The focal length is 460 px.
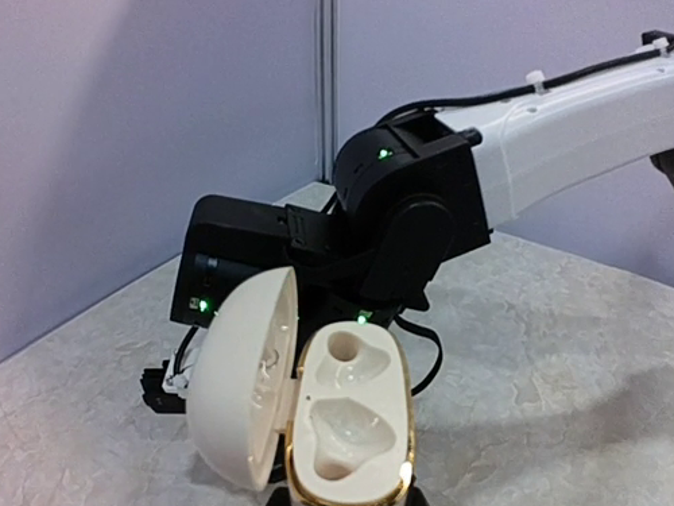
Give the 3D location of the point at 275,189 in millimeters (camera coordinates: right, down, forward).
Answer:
(-113, -117, 840)

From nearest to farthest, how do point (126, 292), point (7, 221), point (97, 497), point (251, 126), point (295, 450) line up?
point (295, 450), point (97, 497), point (7, 221), point (126, 292), point (251, 126)

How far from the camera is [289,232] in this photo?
22.8 cm

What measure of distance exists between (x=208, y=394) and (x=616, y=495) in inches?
15.63

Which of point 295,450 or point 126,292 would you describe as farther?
point 126,292

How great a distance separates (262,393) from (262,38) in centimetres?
73.2

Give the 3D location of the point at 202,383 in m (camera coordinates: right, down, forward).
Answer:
(-0.023, 0.022, 0.074)

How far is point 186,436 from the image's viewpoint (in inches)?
14.98

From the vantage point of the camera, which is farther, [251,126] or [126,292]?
[251,126]

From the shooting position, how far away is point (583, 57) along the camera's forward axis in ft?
1.913

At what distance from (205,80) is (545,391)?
60.5cm

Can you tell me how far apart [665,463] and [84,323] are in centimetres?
66.9

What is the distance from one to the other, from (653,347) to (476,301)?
239 millimetres

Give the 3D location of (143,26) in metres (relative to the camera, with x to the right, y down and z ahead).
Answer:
(-0.251, -0.295, 0.512)

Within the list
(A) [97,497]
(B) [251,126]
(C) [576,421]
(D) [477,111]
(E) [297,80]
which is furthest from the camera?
(E) [297,80]

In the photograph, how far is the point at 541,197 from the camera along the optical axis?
0.731 ft

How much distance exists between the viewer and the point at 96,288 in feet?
1.865

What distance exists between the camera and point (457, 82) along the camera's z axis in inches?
28.51

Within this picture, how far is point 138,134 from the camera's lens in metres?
0.563

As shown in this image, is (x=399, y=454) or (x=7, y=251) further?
(x=7, y=251)

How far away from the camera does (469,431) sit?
0.386m

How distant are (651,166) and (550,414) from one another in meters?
0.444

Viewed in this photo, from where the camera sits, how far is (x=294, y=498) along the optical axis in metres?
0.069
